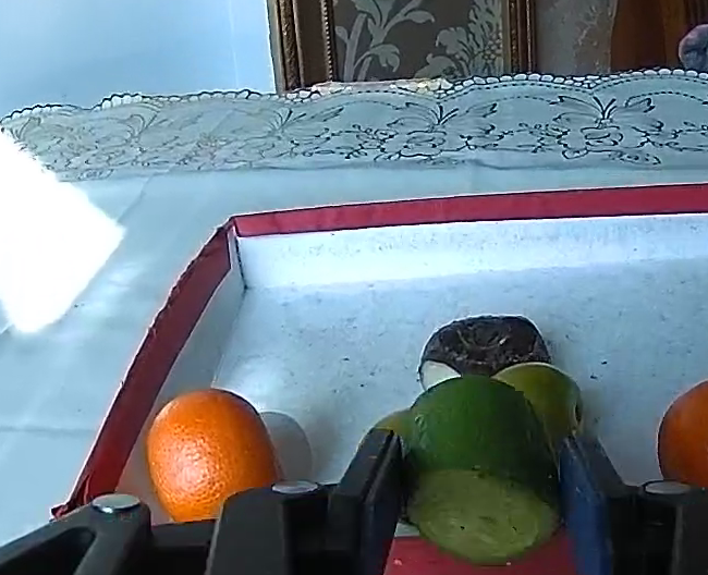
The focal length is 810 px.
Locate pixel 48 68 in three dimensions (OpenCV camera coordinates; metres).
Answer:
(-0.344, -0.236, 0.839)

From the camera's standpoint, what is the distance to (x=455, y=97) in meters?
0.630

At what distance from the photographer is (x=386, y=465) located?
0.428ft

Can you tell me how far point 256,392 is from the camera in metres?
0.292

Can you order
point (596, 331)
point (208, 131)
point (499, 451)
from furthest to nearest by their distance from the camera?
point (208, 131) > point (596, 331) > point (499, 451)

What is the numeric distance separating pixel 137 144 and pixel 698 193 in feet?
1.387

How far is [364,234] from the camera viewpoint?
35.0 cm

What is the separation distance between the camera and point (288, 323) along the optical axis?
1.091 ft

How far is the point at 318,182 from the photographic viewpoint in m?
0.480

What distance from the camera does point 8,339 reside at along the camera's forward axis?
1.137 feet

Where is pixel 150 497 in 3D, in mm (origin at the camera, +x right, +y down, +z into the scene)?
(-60, 61, 229)

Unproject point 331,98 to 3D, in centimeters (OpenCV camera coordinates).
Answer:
(-2.0, -15.4, 66.0)

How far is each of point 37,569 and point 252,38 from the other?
0.882 m

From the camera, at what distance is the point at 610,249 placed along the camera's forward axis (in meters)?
0.343

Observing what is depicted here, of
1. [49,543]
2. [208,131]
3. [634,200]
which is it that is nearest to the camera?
[49,543]

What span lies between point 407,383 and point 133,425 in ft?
0.326

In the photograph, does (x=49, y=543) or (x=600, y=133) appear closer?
(x=49, y=543)

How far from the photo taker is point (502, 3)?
1.068 m

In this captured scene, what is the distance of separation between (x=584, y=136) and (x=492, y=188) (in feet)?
0.429

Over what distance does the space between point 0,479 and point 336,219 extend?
0.575ft

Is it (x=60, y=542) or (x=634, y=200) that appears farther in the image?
(x=634, y=200)

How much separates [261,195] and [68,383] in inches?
7.87

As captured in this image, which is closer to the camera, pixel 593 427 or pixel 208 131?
pixel 593 427
